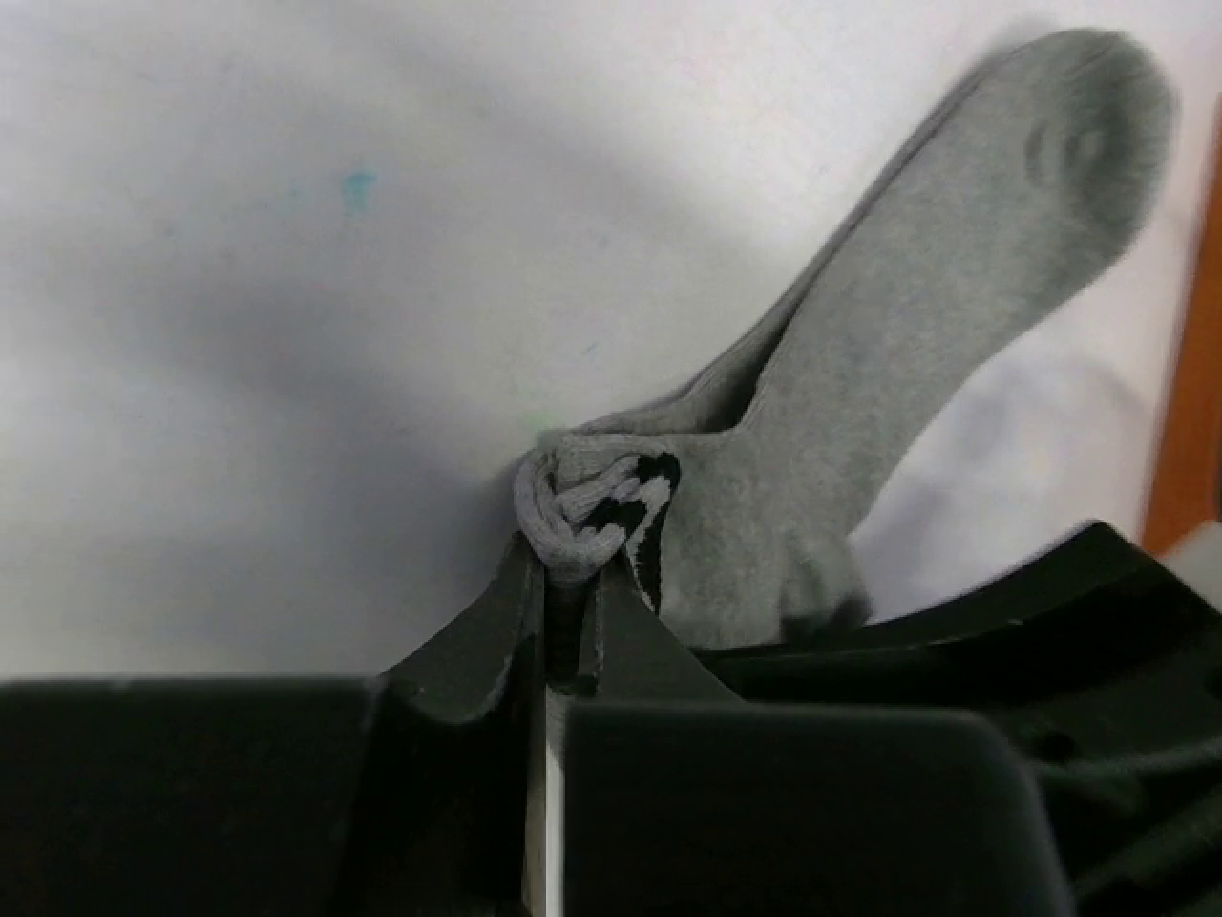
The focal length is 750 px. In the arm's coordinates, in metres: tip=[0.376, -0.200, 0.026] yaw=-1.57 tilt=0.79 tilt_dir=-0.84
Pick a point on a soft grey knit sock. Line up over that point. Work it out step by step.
Soft grey knit sock: at (1020, 191)
Going straight down, the gripper lands at: (538, 523)
Gap right in the image: about 0.150 m
Gap up in the image: about 0.065 m
Image right, in the arm's axes = (cos(yaw), sin(yaw)) = (cos(-1.57), sin(-1.57)) = (0.001, -1.000)
Image up, in the arm's axes = (-sin(yaw), cos(yaw)) = (1.000, 0.001)
Move = gap right * image right + gap up * image up = 0.150 * (0.001, -1.000) + 0.065 * (1.000, 0.001) = (0.065, -0.150) m
Target = tip + move = (0.376, -0.200) + (0.065, -0.150) = (0.441, -0.350) m
Distance to move = sqrt(0.065^2 + (-0.150)^2) = 0.163 m
Already lined up (within 0.02 m)? 0.163 >= 0.02, so no
